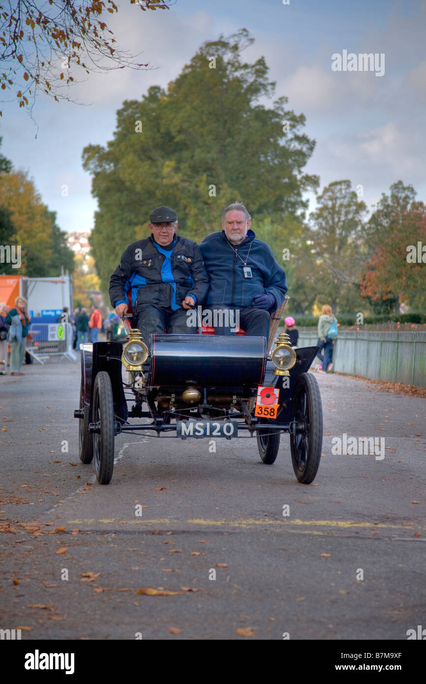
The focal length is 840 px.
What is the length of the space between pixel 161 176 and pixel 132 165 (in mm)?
1808

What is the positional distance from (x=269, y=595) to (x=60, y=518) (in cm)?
210

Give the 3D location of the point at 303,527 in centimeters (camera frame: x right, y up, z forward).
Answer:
(58, -118, 535)

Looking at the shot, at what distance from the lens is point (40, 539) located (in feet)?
16.6

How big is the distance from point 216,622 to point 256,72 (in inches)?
1974

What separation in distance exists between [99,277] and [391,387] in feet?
142

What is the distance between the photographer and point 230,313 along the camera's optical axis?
738 centimetres

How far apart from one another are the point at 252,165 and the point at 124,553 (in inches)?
1823

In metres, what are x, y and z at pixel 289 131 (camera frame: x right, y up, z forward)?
(4.74, 13.02, 51.81)

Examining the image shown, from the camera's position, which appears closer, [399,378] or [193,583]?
[193,583]

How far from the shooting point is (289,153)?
168ft

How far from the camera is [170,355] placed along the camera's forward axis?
666 centimetres

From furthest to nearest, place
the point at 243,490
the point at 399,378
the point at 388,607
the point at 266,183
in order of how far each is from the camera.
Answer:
the point at 266,183 > the point at 399,378 > the point at 243,490 > the point at 388,607

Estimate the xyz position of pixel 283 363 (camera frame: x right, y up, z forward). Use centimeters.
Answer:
(57, -18, 686)

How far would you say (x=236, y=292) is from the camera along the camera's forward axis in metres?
7.47

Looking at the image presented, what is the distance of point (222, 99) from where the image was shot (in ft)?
161

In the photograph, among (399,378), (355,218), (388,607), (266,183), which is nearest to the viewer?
(388,607)

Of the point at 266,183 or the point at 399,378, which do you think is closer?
the point at 399,378

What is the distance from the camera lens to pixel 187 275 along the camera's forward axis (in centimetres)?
750

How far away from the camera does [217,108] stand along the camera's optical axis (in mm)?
49344

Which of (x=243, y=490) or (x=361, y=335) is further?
(x=361, y=335)

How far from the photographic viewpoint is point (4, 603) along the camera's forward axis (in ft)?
12.6
